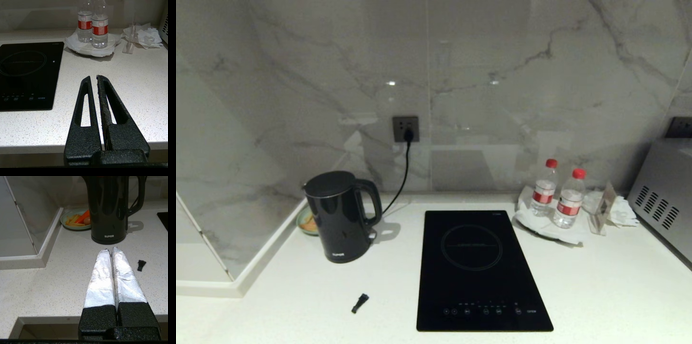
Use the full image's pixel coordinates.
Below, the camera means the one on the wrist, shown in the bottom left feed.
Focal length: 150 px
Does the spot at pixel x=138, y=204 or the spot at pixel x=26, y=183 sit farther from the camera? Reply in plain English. I'd go with the spot at pixel x=138, y=204.
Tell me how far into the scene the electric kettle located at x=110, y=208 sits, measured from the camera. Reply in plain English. I'd estimate 0.489 meters.
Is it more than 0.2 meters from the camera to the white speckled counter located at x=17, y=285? Yes.
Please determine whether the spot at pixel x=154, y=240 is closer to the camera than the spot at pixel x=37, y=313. No.
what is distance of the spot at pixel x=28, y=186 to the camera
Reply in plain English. The spot at pixel x=28, y=186 sits about 0.461 meters away.
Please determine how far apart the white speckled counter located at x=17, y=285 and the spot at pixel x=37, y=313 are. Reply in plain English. Around 0.131 meters, point to point.
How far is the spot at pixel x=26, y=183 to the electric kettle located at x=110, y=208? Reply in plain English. Roughly 0.260 meters in a straight line.
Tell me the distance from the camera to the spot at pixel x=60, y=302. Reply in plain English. Maybe 0.404 meters.
